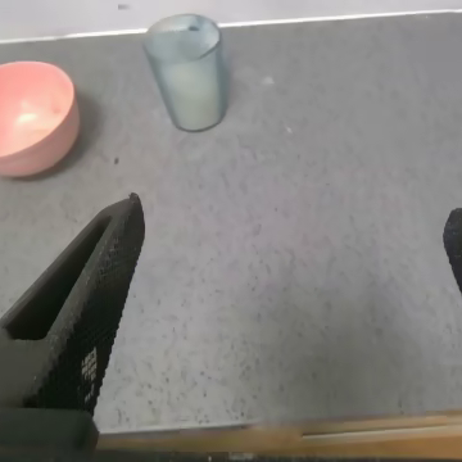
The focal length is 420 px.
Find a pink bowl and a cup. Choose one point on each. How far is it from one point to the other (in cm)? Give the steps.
Pink bowl: pixel (7, 123), depth: about 50.2 cm
Cup: pixel (182, 39), depth: about 46.3 cm
Offset in the image plane: about 23.6 cm
Depth offset = 50.2 - 46.3 = 3.9 cm
Total distance = sqrt(offset in the image plane^2 + depth offset^2) = sqrt(23.6^2 + 3.9^2) = 23.9 cm
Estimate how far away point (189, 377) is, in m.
0.367
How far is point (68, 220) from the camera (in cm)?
45.8
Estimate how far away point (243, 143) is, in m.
0.506
